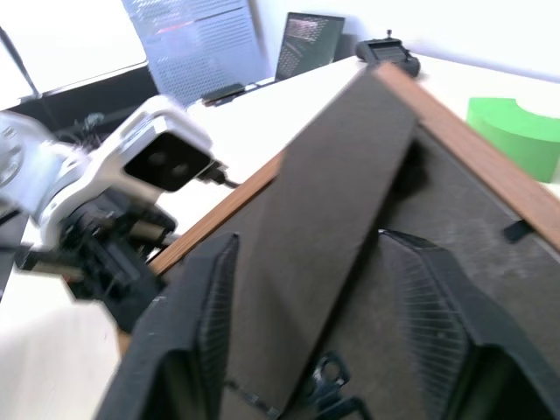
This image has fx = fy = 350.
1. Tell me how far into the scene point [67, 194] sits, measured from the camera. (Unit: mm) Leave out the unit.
195
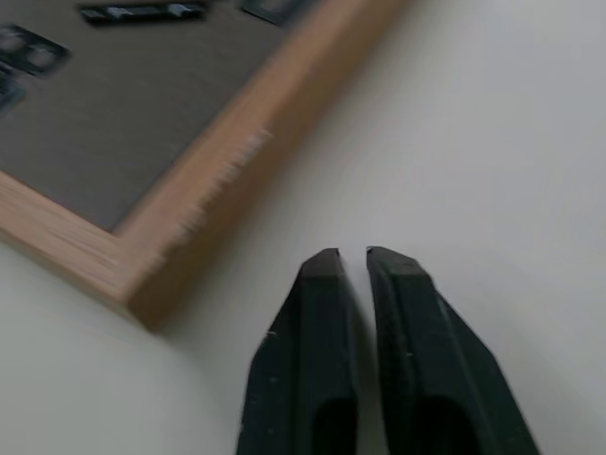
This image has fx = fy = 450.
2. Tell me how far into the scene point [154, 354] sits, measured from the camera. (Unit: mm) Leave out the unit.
96
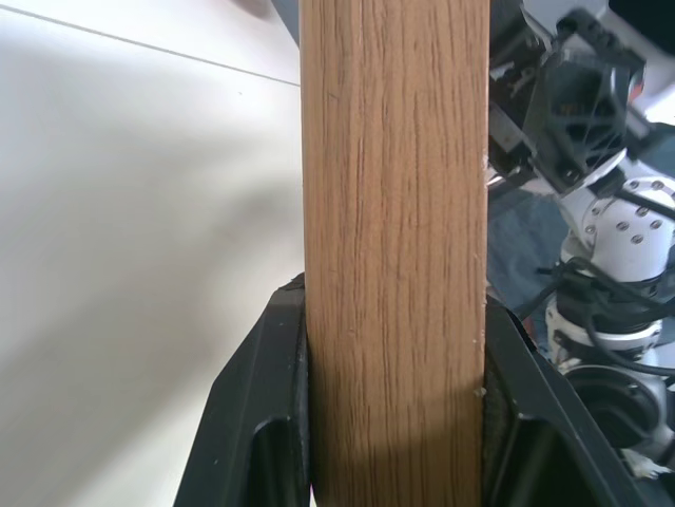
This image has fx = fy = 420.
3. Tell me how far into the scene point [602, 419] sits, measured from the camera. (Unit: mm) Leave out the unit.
273
